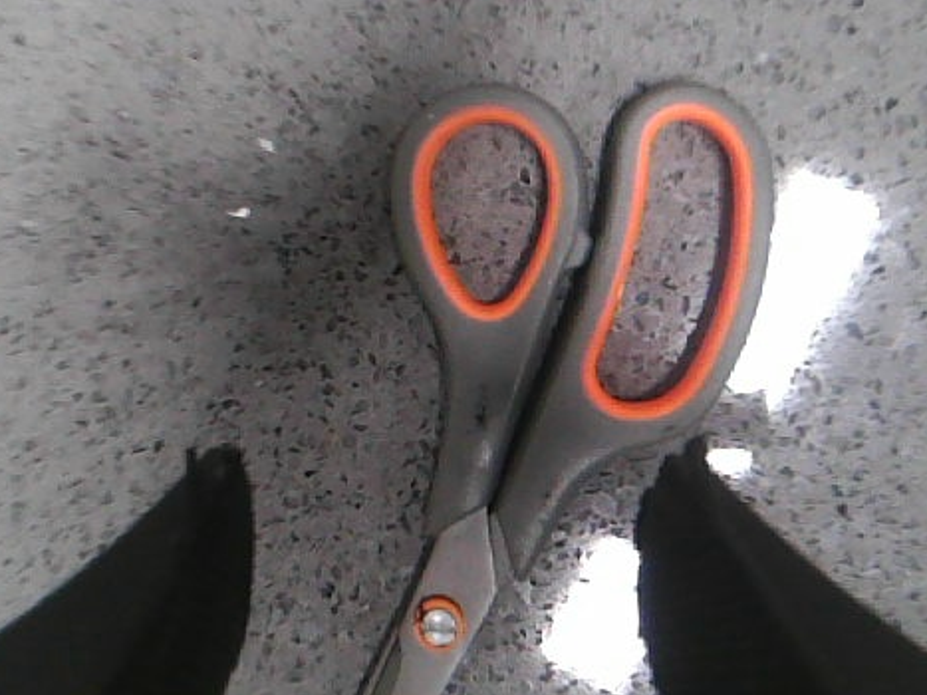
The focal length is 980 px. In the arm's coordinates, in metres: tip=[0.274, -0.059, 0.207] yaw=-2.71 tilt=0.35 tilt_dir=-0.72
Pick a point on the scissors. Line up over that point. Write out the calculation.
Scissors: at (580, 275)
Going straight down, the gripper lands at: (499, 392)
Gap right in the picture: about 0.016 m
Gap up in the picture: about 0.025 m
Picture right, in the arm's axes = (cos(yaw), sin(yaw)) = (cos(-2.71), sin(-2.71)) = (-0.908, -0.418)
Picture up, in the arm's axes = (-sin(yaw), cos(yaw)) = (0.418, -0.908)
Move = gap right * picture right + gap up * picture up = 0.016 * (-0.908, -0.418) + 0.025 * (0.418, -0.908) = (-0.004, -0.029) m
New position = tip + move = (0.274, -0.059) + (-0.004, -0.029) = (0.270, -0.088) m
Length of the move = sqrt((-0.004)^2 + (-0.029)^2) = 0.029 m
Lined up before the move (within 0.02 m)? 0.029 >= 0.02, so no
